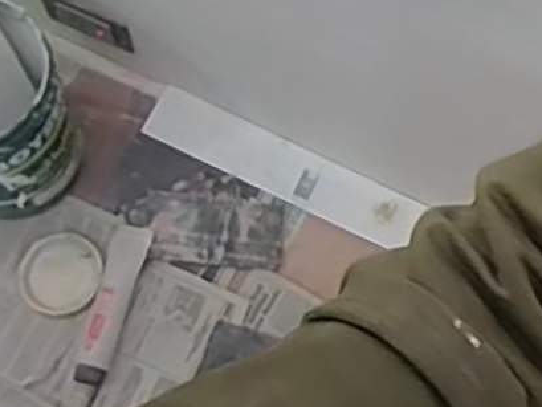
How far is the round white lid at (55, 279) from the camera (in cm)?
98.8
